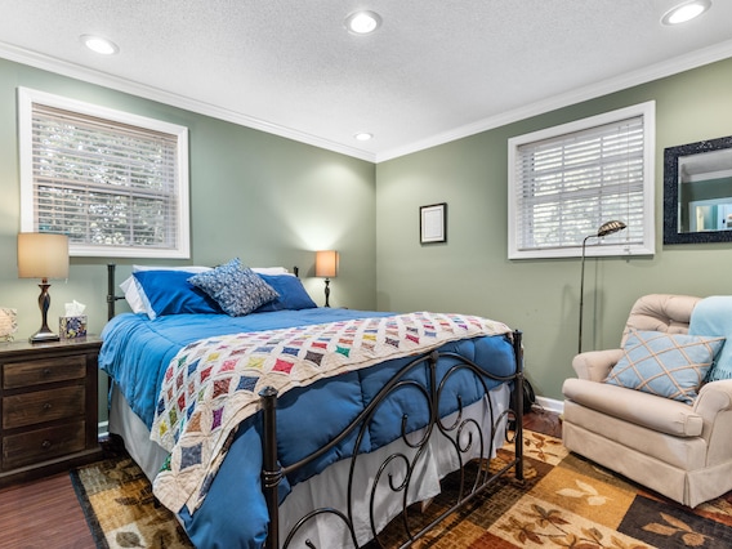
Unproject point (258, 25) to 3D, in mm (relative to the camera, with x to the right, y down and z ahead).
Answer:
(-620, -1433, 2254)

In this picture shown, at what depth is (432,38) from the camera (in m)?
2.40

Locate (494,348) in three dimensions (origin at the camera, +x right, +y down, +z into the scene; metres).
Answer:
(0.66, 0.38, 2.05)

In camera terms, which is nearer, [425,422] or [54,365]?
[425,422]

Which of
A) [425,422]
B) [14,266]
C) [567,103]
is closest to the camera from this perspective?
[425,422]

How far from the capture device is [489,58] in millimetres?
2642

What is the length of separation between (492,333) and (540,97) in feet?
7.32

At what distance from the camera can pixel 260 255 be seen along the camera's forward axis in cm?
367

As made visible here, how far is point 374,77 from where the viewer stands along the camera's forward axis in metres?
2.87

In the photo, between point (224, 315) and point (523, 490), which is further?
point (224, 315)

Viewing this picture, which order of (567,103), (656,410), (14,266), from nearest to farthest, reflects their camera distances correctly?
(656,410) < (14,266) < (567,103)

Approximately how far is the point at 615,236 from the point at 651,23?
1.38 metres

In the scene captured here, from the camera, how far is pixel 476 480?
199 cm

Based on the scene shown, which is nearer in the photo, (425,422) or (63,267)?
(425,422)

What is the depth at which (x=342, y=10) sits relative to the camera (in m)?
2.15

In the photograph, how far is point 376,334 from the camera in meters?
1.60

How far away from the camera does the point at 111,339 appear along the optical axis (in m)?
2.29

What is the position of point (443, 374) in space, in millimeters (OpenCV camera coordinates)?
(341, 439, 1738)

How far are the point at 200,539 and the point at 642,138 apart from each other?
348 cm

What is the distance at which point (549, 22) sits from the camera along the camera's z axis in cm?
228

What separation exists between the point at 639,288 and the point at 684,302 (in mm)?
398

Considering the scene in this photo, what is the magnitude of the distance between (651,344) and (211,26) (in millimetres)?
3154

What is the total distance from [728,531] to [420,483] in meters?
1.35
